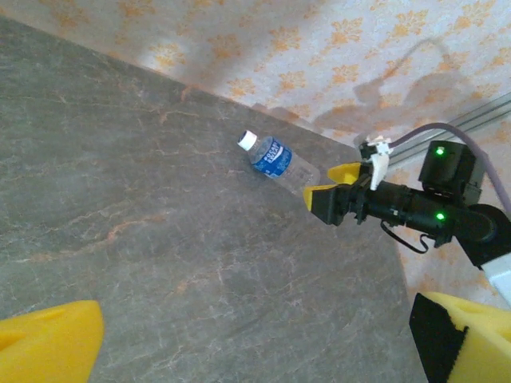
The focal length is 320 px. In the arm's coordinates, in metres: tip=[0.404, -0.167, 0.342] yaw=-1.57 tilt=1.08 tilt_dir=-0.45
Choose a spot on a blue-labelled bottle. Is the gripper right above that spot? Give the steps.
Blue-labelled bottle: at (270, 155)
Going straight down, the gripper lands at: (65, 337)
Offset right in the picture ≈ 0.234 m
Offset up in the picture ≈ 0.280 m
Picture right, in the arm's axes = (cos(yaw), sin(yaw)) = (cos(-1.57), sin(-1.57)) = (0.001, -1.000)
Picture up, in the arm's axes = (-sin(yaw), cos(yaw)) = (1.000, 0.001)
Move = offset right · picture right + offset up · picture up = 0.234 · (0.001, -1.000) + 0.280 · (1.000, 0.001) = (0.280, -0.234) m
Target = tip + move = (0.404, -0.167) + (0.280, -0.234) = (0.684, -0.401) m
Distance to move = √(0.280² + (-0.234)²) = 0.365 m
Lined up (within 0.02 m)? 0.365 ≥ 0.02, so no
